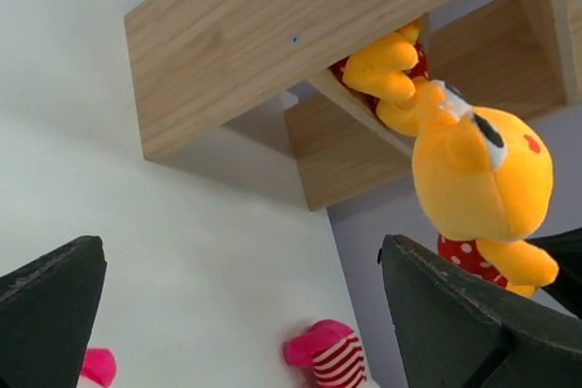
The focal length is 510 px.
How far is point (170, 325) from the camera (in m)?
0.495
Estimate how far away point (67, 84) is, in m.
0.500
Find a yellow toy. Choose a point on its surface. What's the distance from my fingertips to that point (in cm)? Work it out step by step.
Where the fingertips would meet: at (242, 245), depth ≈ 14.9 cm
Yellow toy: at (481, 166), depth ≈ 33.3 cm
Forward = object depth − fingertip depth = 33.3 − 14.9 = 18.4 cm
Right of the fingertips ≈ 15.1 cm
Down from the fingertips ≈ -3.2 cm
Straight-line distance = √(forward² + right² + down²) = √(18.4² + 15.1² + (-3.2)²) = 24.0 cm
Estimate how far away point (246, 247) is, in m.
0.664
